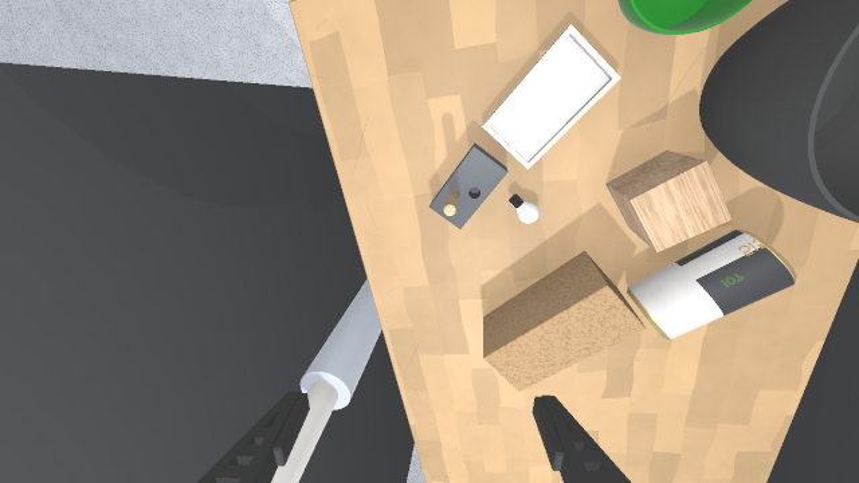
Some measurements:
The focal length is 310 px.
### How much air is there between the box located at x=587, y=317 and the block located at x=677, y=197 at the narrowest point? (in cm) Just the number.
5.1

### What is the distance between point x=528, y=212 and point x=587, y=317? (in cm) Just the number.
12.3

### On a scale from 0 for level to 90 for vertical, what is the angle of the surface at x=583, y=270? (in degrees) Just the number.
90

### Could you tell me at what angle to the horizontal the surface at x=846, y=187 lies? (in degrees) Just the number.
81

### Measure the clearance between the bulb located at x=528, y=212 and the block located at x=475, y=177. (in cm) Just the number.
2.4

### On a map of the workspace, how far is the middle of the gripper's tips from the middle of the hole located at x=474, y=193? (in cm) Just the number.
1.1

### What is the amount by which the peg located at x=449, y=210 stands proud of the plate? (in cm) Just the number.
5.7

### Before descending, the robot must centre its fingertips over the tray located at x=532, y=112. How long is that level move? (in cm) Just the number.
11.5

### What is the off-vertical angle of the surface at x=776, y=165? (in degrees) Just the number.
3

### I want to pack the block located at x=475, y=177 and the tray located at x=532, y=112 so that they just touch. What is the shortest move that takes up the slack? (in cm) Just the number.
1.4

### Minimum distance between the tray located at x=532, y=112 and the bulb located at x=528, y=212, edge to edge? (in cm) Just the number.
2.8

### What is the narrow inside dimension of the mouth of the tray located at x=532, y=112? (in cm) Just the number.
5.7

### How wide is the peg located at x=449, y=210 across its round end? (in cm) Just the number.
1.1

